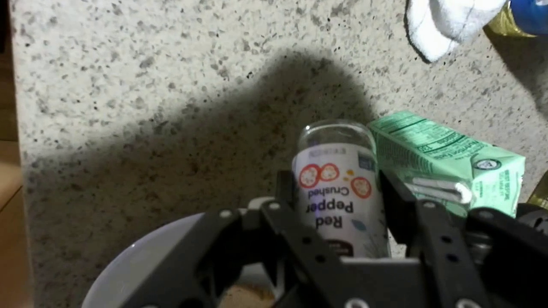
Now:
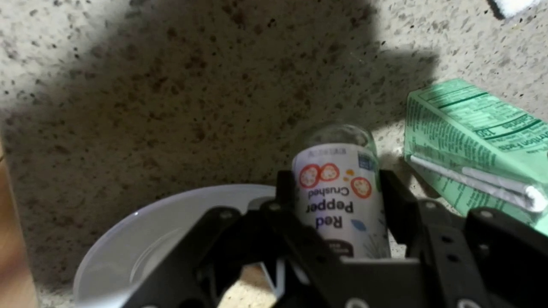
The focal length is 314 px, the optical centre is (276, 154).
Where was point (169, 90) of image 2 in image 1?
[168, 131]
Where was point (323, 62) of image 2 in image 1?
[293, 103]
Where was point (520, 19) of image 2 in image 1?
[444, 63]
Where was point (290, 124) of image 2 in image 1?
[270, 155]
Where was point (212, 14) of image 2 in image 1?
[203, 70]
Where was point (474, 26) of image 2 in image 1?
[409, 69]
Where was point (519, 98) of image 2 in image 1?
[458, 124]
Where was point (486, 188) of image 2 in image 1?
[432, 191]
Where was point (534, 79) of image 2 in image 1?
[467, 108]
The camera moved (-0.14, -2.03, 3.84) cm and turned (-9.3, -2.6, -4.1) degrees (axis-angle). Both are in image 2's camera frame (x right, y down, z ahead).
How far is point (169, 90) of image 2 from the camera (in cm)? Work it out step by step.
Match in image 1: (168, 131)
Lens distortion: small
Without the rotation = (168, 131) rotated by (9.3, 2.6, 4.1) degrees = (185, 72)
Disparity in y = 72 - 90 = -18 px
Pixels from centre = 72 - 154 = -82 px
Depth = (focal length * move down - pixels from centre * move ahead) / disparity = (314 * (-2.03) - (-82) * 3.84) / (-18) = (-637.42 - (-314.88)) / (-18) = -322.54 / (-18) = 17.9 cm
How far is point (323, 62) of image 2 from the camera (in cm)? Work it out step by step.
Match in image 1: (293, 103)
Lens distortion: small
Without the rotation = (293, 103) rotated by (9.3, 2.6, 4.1) degrees = (314, 50)
Disparity in y = 50 - 62 = -12 px
Pixels from centre = 50 - 154 = -104 px
Depth = (focal length * move down - pixels from centre * move ahead) / disparity = (314 * (-2.03) - (-104) * 3.84) / (-12) = (-637.42 - (-399.36)) / (-12) = -238.06 / (-12) = 19.8 cm
